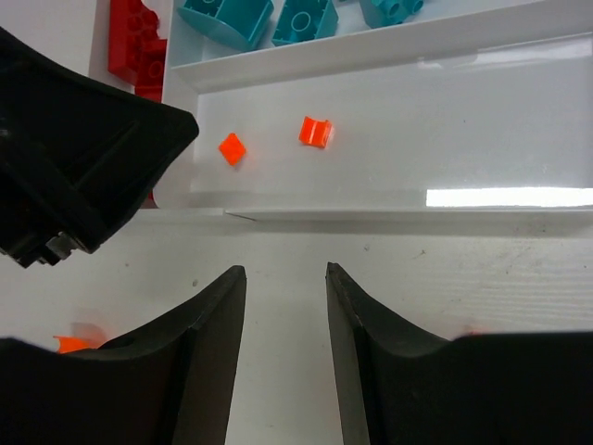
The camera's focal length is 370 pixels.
[request] find the forward offset of the small orange lego at (316, 132) from the fingertips along the gripper's axis
Roughly is fine.
[reply] roughly 11cm
[request] I need to line up with the white tray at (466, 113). How far sideways? Roughly is fine.
[reply] right 10cm
[request] How far ahead of the fingertips, along the gripper's axis, is the white tray? Roughly is fine.
[reply] roughly 10cm
